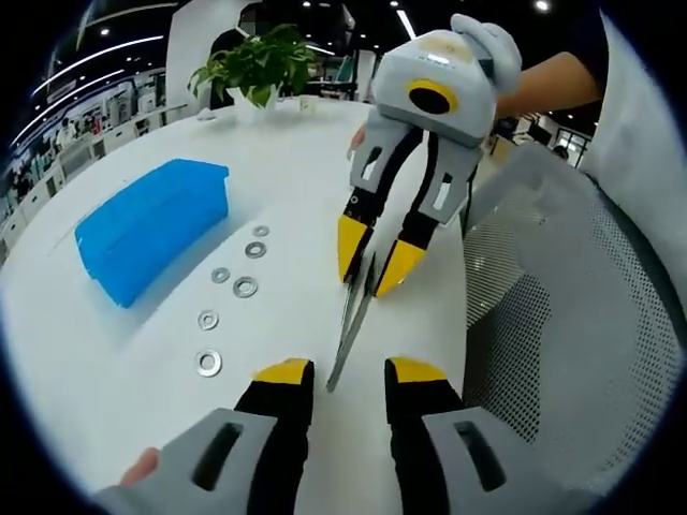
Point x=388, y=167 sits 148 mm from the camera.
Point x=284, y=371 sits 89 mm from the camera.
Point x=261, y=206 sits 240 mm from the camera.
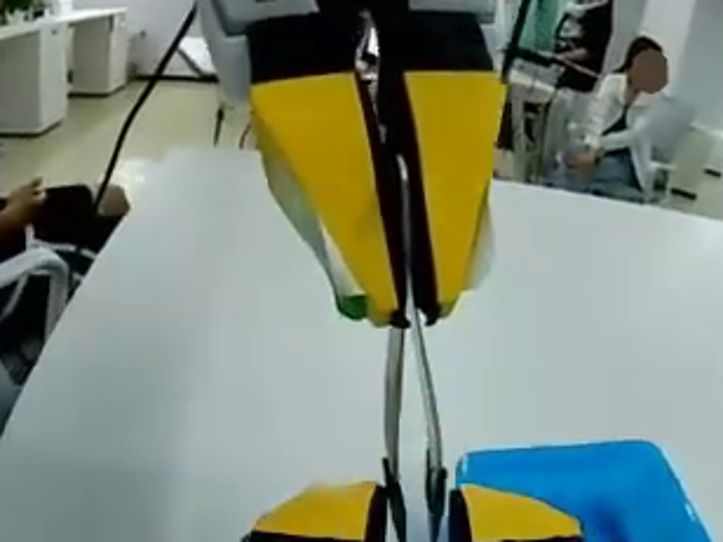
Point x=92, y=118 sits 3060 mm from the camera.
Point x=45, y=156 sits 2411 mm from the camera.
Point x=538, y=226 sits 610 mm from the camera.
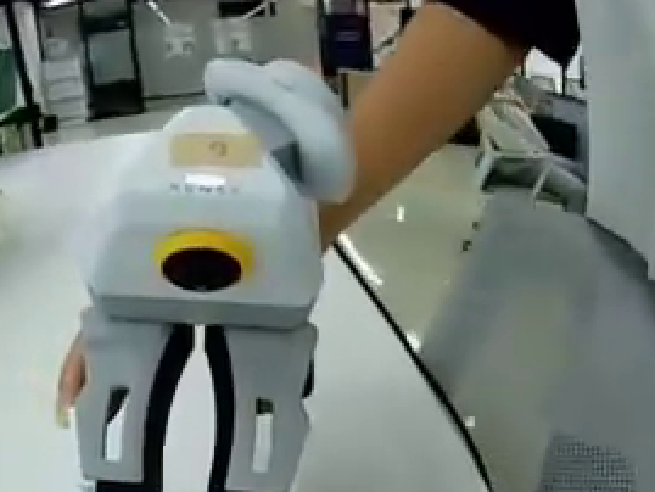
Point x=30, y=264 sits 620 mm from the camera.
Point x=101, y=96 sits 5410 mm from the camera.
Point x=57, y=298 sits 528 mm from the camera.
